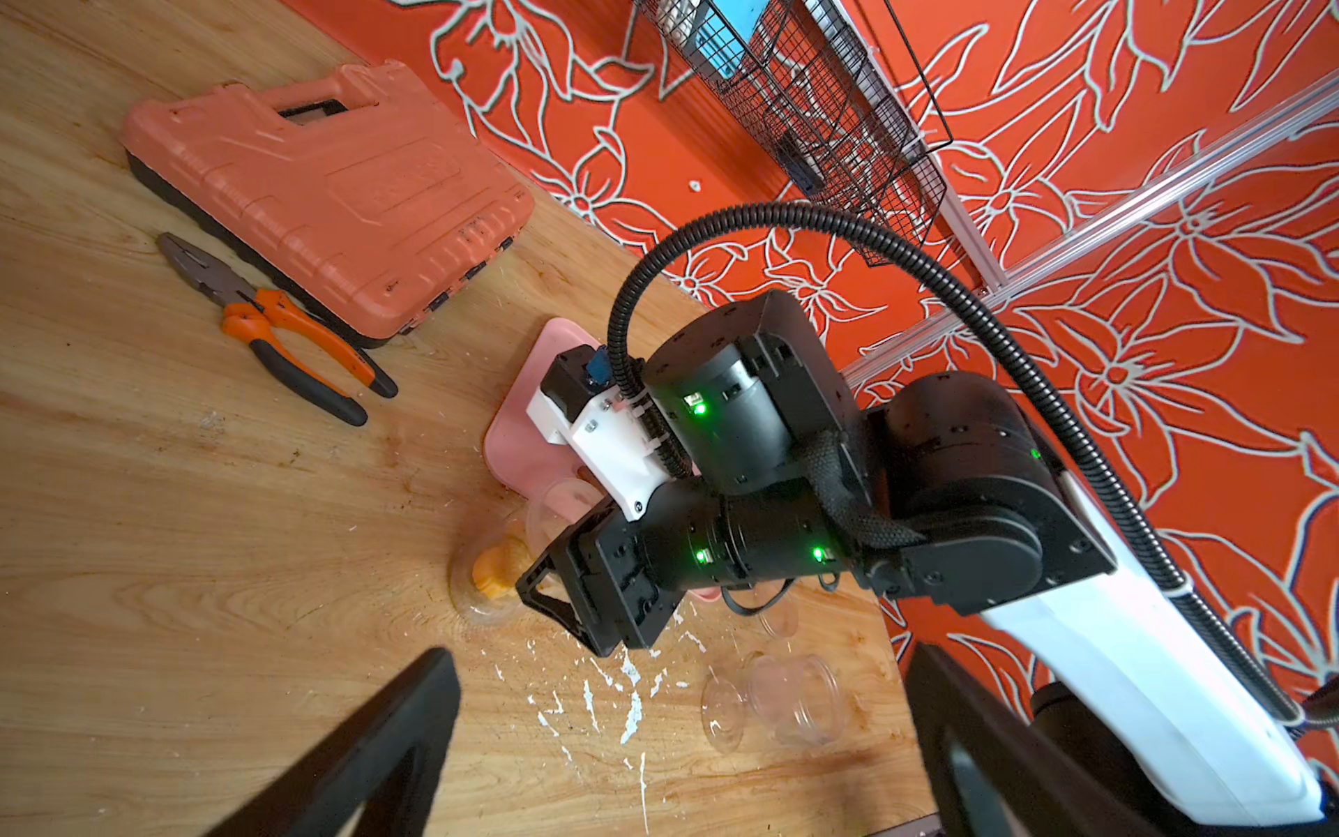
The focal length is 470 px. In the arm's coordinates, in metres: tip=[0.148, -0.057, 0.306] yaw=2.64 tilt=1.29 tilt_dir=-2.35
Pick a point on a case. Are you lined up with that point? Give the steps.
Case: at (324, 188)
Where the gripper would land if lowered vertically: (315, 773)
Offset right in the image ≈ -0.153 m
Offset up in the image ≈ 0.325 m
Image right, in the arm's axes = (cos(yaw), sin(yaw)) = (cos(2.64), sin(2.64)) = (-0.877, 0.481)
Image up, in the arm's axes = (-sin(yaw), cos(yaw)) = (-0.481, -0.877)
Move = offset right × image right + offset up × image up = -0.153 × (-0.877, 0.481) + 0.325 × (-0.481, -0.877) = (-0.022, -0.359) m
Target = tip + move = (0.148, -0.057) + (-0.022, -0.359) = (0.126, -0.416) m
Distance to move = √((-0.022)² + (-0.359)²) = 0.360 m
Lined up (within 0.02 m)? 0.360 ≥ 0.02, so no
